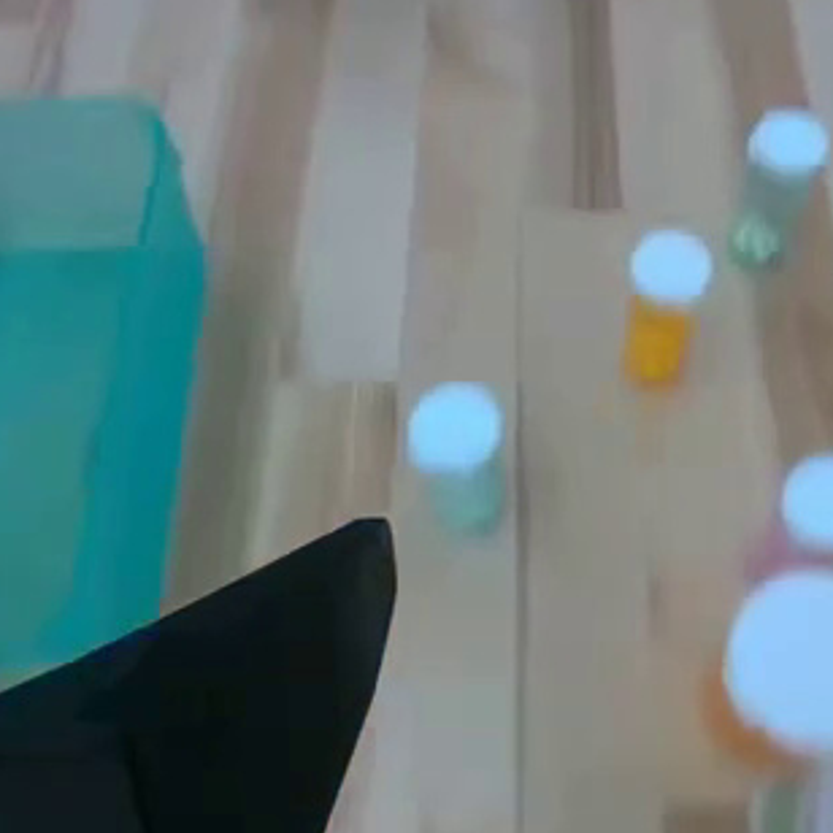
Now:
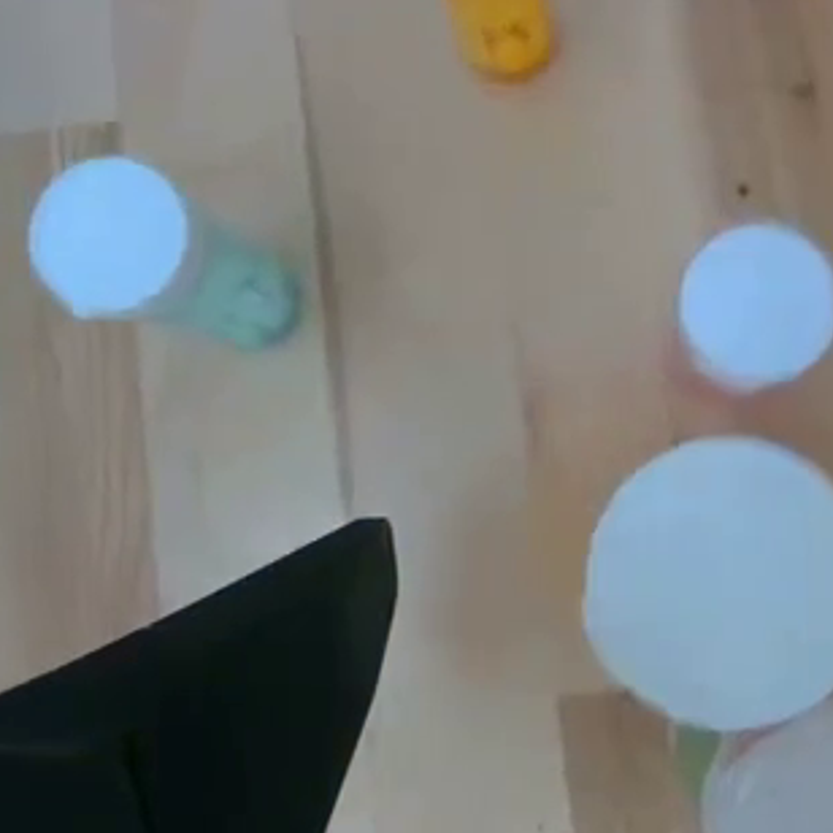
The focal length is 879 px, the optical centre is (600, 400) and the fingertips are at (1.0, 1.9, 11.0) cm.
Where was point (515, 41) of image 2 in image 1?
[657, 366]
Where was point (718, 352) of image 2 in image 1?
[805, 523]
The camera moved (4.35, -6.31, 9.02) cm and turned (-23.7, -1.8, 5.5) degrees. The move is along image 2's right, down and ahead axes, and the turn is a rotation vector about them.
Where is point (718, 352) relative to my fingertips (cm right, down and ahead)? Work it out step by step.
Match in image 1: (805, 523)
Lens distortion: small
Without the rotation = (805, 523) rotated by (23.7, 1.8, -5.5) degrees = (835, 129)
Disparity in y = 129 - 352 = -223 px
Pixels from centre = 129 - 400 = -271 px
Depth = (focal length · move down - pixels from centre · move ahead) / disparity = (879 · (-6.31) - (-271) · 9.02) / (-223) = (-5546.49 - (-2444.42)) / (-223) = -3102.07 / (-223) = 13.9 cm
Right of the camera = (x - centre x) · depth / focal length = (718 - 600) · 13.9 / 879 = 1.9 cm
Down from the camera = (y - centre y) · depth / focal length = (352 - 400) · 13.9 / 879 = -0.8 cm
Offset = (right, down, depth) - fingertips = (1.9, -0.8, 13.9) - (1.0, 1.9, 11.0) = (0.9, -2.7, 2.9) cm
Between the fingers? no
